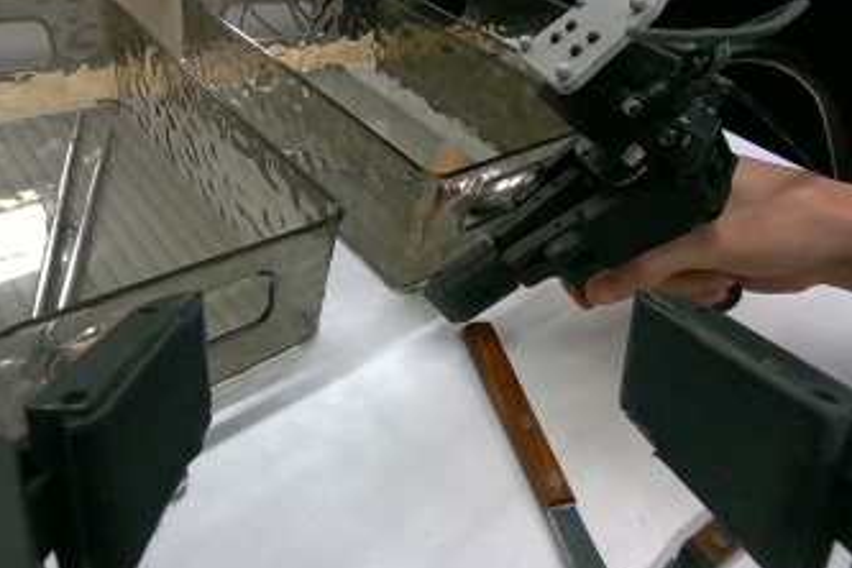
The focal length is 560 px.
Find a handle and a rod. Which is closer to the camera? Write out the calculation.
Handle: at (538, 456), depth ≈ 23.6 cm
Rod: at (70, 154), depth ≈ 34.2 cm
Depths: 23.6 < 34.2
Answer: handle
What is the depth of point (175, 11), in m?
0.389
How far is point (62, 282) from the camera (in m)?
0.267
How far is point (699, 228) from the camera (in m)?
0.228
